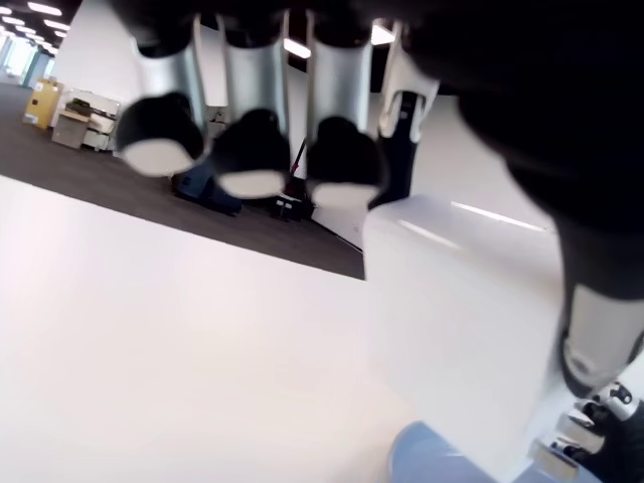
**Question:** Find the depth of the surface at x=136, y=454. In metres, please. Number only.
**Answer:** 0.140

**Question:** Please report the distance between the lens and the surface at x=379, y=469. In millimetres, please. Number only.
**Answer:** 196

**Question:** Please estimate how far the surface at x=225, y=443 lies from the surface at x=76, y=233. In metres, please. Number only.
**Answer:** 0.271

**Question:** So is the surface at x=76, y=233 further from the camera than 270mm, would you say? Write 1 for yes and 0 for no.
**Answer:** 1

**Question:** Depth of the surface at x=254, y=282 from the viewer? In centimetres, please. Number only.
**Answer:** 44.9

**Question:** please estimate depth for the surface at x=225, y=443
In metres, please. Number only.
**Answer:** 0.175

